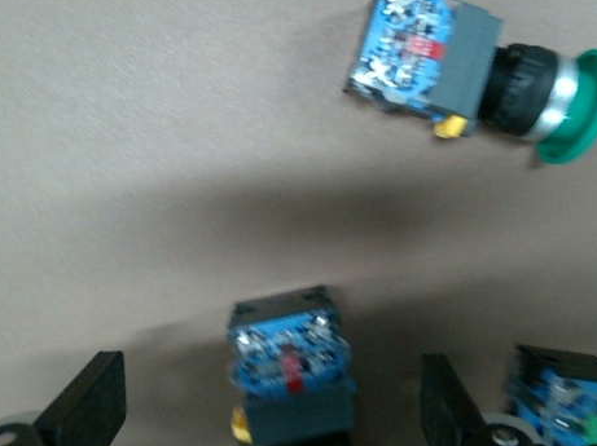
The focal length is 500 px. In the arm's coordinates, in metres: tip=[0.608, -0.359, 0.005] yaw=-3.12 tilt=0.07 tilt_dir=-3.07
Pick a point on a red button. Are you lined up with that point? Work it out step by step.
Red button: at (289, 370)
Spot straight below the gripper: (274, 364)
Error right in the picture ≈ 0.004 m
Error up in the picture ≈ 0.004 m
Picture right, in the arm's axes = (cos(yaw), sin(yaw)) = (cos(-3.12), sin(-3.12)) = (-1.000, -0.022)
Picture up, in the arm's axes = (-sin(yaw), cos(yaw)) = (0.022, -1.000)
Move = error right · picture right + error up · picture up = 0.004 · (-1.000, -0.022) + 0.004 · (0.022, -1.000) = (-0.004, -0.004) m
New position = tip + move = (0.608, -0.359) + (-0.004, -0.004) = (0.604, -0.363) m
Length of the move = √((-0.004)² + (-0.004)²) = 0.006 m
Lined up (within 0.02 m)? 0.006 < 0.02, so yes
